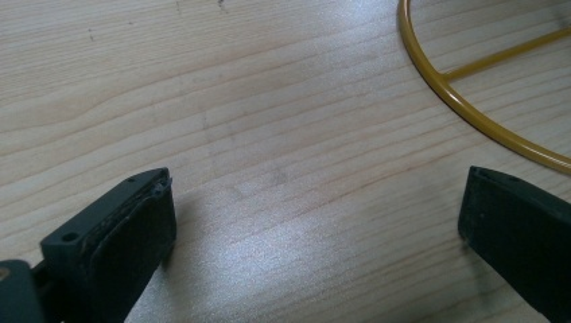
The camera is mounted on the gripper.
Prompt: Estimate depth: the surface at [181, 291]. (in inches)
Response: 4.3 in

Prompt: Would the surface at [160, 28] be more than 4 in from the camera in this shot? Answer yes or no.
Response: yes

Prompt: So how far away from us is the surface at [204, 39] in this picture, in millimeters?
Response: 159 mm

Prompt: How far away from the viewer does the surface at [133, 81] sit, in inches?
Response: 5.8 in

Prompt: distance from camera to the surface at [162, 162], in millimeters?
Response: 130 mm

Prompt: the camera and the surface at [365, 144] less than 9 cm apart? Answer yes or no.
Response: no

